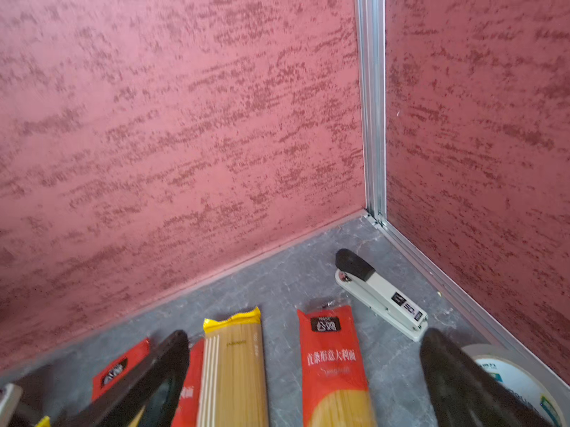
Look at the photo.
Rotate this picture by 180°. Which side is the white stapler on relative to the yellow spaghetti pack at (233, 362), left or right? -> Left
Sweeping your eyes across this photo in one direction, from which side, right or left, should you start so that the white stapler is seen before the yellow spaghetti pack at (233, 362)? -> Right
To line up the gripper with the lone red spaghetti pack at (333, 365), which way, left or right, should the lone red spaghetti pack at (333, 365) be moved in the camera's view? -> Left
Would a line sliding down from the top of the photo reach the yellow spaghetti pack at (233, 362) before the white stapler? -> No
